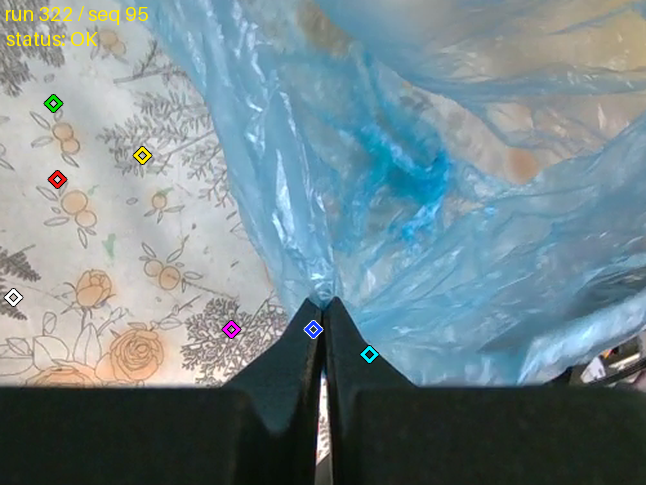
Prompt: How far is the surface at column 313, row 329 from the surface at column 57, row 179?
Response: 21.1 centimeters.

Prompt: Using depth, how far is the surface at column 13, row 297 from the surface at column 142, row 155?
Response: 9.6 centimeters.

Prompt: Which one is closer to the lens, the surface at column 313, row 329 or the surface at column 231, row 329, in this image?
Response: The surface at column 313, row 329.

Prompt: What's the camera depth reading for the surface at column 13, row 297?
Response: 25.7 centimeters.

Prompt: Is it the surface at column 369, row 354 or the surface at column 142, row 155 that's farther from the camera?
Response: The surface at column 142, row 155.

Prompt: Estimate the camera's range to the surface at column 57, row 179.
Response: 27.6 centimeters.

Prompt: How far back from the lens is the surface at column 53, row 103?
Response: 28.0 centimeters.

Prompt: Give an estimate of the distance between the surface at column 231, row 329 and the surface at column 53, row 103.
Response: 15.0 centimeters.

